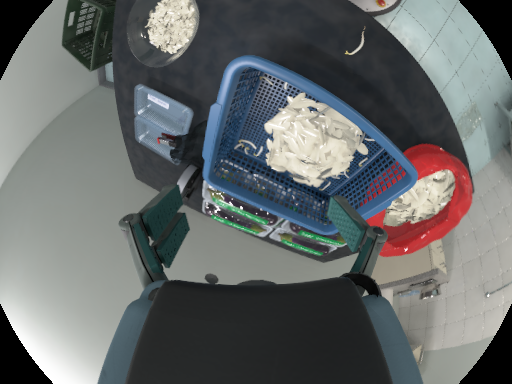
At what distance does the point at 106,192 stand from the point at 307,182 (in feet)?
3.130

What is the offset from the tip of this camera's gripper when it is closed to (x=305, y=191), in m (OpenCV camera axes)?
(0.129, -0.014, 0.296)

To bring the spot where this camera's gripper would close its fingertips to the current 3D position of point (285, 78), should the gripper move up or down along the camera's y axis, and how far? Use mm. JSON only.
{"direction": "up", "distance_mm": 141}

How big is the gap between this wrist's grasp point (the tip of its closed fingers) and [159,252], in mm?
80

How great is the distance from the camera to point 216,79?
279 mm

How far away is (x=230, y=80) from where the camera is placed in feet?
0.575

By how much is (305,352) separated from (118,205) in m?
0.950

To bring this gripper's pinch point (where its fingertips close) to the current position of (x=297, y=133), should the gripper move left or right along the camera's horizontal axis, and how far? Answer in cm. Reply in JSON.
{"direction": "right", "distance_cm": 7.9}

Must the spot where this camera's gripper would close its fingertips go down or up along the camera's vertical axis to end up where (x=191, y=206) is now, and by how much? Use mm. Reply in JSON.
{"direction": "down", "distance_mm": 57}

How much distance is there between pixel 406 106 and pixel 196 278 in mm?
904

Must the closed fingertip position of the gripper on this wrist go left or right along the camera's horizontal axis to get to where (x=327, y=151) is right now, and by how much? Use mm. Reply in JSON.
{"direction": "right", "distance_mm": 139}

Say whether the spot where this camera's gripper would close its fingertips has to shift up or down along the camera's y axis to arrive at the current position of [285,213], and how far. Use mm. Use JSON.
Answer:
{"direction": "down", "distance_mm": 38}

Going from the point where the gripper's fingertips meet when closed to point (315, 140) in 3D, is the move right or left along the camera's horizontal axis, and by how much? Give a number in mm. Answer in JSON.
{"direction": "right", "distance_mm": 114}

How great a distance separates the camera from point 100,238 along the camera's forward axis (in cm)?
53.5

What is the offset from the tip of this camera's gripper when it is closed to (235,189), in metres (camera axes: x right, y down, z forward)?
(-0.046, -0.018, 0.238)

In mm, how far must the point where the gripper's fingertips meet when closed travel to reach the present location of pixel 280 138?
249

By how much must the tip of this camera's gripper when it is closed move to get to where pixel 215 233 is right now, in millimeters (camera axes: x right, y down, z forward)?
(-201, 193, 666)

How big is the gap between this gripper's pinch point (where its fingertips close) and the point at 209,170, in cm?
22.3

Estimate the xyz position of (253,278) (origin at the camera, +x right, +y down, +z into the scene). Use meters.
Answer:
(-0.012, 0.425, 0.752)

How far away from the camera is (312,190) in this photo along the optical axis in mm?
457
